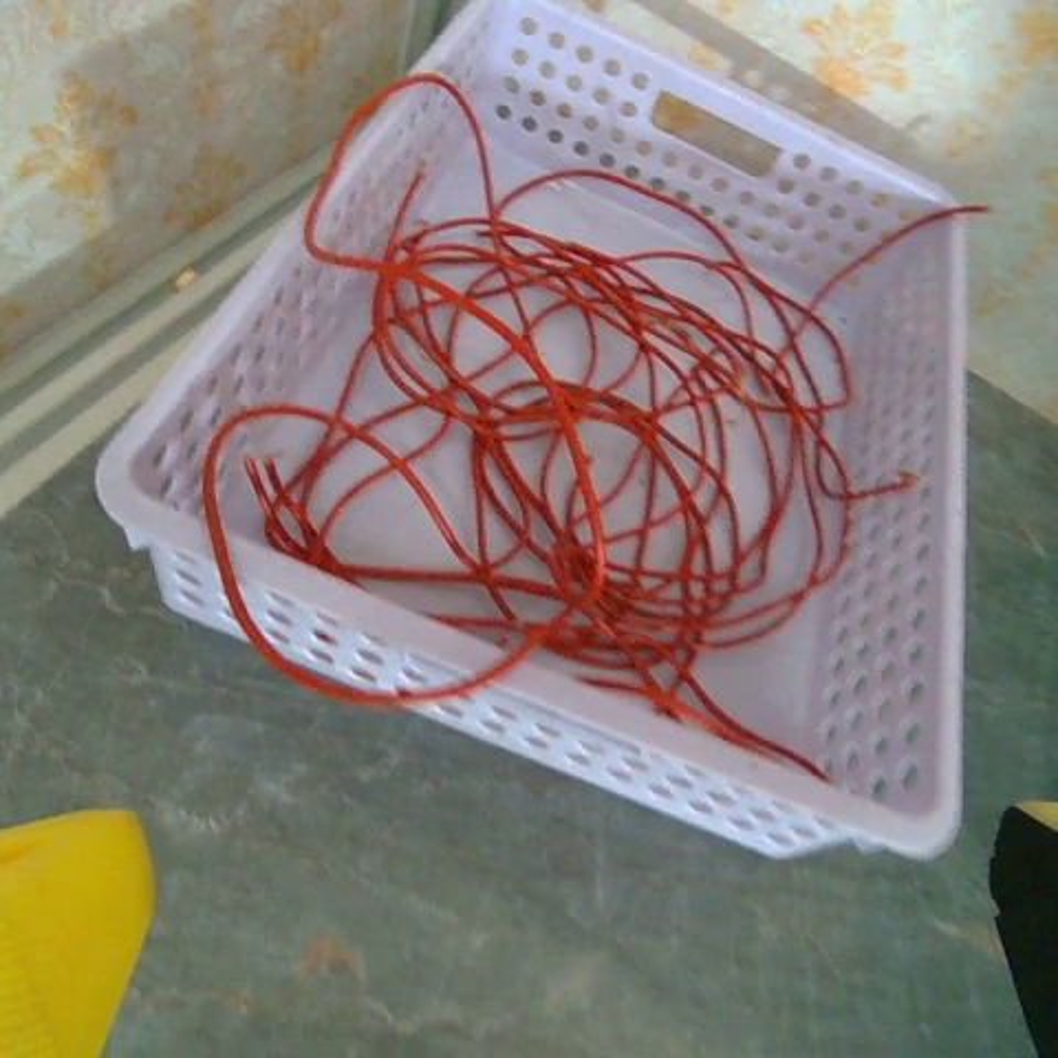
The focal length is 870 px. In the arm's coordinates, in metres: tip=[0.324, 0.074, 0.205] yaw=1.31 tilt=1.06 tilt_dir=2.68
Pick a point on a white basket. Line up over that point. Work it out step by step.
White basket: pixel (856, 684)
Going straight down, the gripper lands at: (342, 997)
Error right in the image ~ 0.167 m
Error up in the image ~ 0.104 m
Image right, in the arm's axes = (cos(yaw), sin(yaw)) = (cos(1.31), sin(1.31)) = (0.258, 0.966)
Image up, in the arm's axes = (-sin(yaw), cos(yaw)) = (-0.966, 0.258)
Move = error right * image right + error up * image up = 0.167 * (0.258, 0.966) + 0.104 * (-0.966, 0.258) = (-0.057, 0.188) m
Target = tip + move = (0.324, 0.074) + (-0.057, 0.188) = (0.267, 0.262) m
Length of the move = sqrt((-0.057)**2 + 0.188**2) = 0.196 m
Lined up already (within 0.02 m)? 0.196 >= 0.02, so no
